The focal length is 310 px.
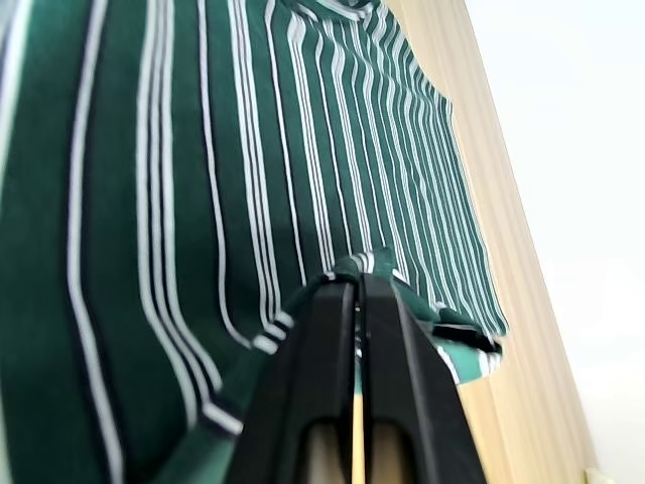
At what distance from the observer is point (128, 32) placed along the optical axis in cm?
12.3

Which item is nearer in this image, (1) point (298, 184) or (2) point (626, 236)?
(1) point (298, 184)

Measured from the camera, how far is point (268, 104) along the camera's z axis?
0.17m

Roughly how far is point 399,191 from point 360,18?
0.507 feet

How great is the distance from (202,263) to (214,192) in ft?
0.11

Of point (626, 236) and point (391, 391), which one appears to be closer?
point (391, 391)

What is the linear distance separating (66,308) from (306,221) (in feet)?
0.38

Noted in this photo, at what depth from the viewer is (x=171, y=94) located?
13.3cm

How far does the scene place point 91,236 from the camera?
9.6 centimetres

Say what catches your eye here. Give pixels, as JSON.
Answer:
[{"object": "T-shirt", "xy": [357, 264]}]

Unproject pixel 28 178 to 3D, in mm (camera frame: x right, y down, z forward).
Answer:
(-86, -23, 87)

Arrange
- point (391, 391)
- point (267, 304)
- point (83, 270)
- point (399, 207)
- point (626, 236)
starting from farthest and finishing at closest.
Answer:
point (626, 236), point (399, 207), point (267, 304), point (83, 270), point (391, 391)

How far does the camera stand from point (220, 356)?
0.12 metres

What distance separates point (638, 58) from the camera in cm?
52.6

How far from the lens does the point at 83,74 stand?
103mm

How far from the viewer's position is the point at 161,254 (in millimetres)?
116

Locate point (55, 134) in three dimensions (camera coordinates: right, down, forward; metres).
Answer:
(-0.084, -0.038, 0.093)

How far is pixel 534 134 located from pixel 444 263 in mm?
536
